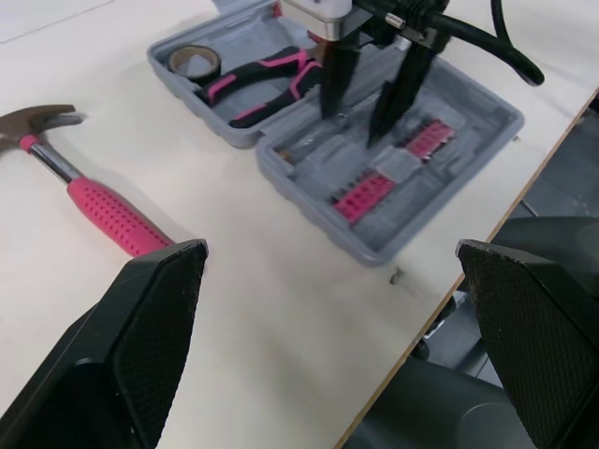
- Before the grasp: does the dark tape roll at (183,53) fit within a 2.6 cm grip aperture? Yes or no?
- No
